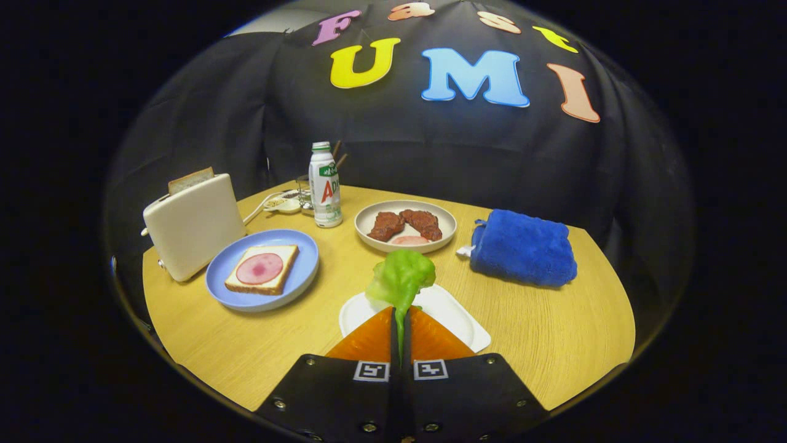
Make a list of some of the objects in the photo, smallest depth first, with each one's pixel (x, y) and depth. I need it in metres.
1. bread slice: [261, 270]; 0.244 m
2. pink ham slice: [259, 269]; 0.246 m
3. blue towel: [522, 248]; 0.257 m
4. white bottle: [323, 176]; 0.366 m
5. brown fried meat: [387, 224]; 0.404 m
6. brown fried meat: [425, 223]; 0.415 m
7. white plate: [364, 219]; 0.437 m

